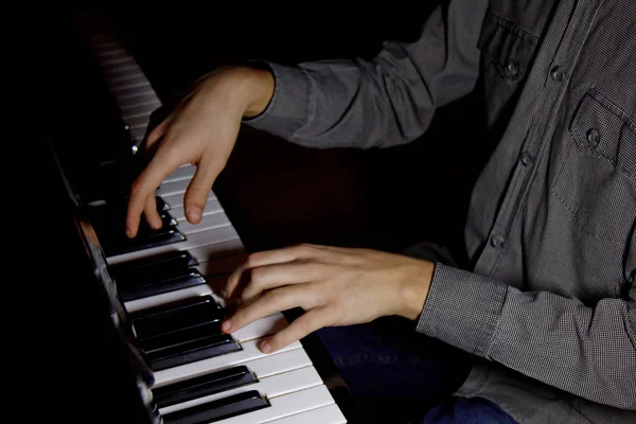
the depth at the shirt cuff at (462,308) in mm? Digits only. 994
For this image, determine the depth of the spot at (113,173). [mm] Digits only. 1197
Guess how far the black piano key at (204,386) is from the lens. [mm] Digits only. 926
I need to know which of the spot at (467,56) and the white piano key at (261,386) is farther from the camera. spot at (467,56)
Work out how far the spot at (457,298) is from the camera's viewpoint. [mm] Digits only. 992
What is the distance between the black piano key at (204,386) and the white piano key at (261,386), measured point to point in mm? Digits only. 46
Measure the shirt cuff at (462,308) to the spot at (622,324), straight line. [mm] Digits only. 134
